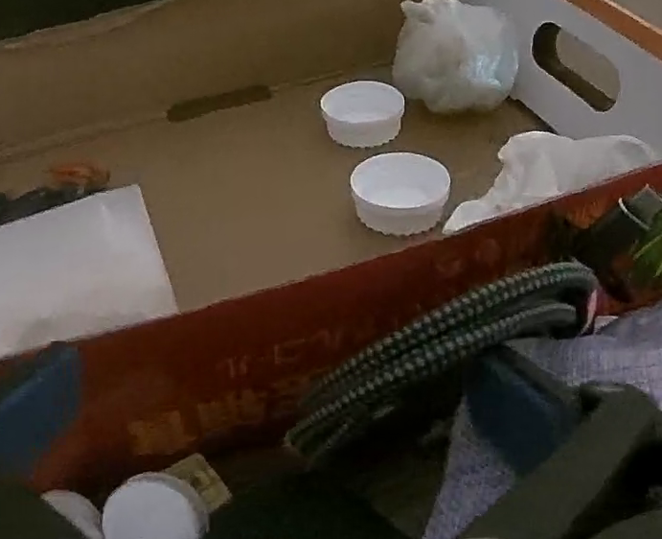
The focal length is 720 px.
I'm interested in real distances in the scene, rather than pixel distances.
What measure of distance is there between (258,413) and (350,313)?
44mm

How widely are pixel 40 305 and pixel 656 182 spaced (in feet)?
0.66

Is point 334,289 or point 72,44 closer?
point 334,289

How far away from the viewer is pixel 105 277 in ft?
0.74

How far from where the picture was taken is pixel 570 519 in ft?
0.23

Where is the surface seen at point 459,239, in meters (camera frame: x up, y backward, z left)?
(0.008, -0.189, -0.034)

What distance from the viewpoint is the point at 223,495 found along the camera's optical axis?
0.663ft

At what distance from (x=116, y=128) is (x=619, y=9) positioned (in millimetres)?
267

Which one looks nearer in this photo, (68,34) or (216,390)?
(216,390)

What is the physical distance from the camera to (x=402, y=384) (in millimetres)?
150

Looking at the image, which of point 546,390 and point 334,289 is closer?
point 546,390

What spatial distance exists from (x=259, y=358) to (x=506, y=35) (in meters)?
0.23

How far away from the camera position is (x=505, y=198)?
0.29 m

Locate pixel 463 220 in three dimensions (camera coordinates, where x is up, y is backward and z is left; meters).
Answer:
(0.020, -0.291, -0.054)

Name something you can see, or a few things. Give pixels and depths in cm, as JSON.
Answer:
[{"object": "braided strap", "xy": [433, 348], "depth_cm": 15.0}, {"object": "white cap", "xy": [150, 515], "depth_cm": 18.6}, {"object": "orange cardboard box", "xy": [281, 338], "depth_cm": 19.0}]

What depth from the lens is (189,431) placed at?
20.5 cm

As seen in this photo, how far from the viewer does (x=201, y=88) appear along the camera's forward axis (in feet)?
1.25

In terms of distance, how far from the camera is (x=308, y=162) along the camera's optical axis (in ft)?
1.12
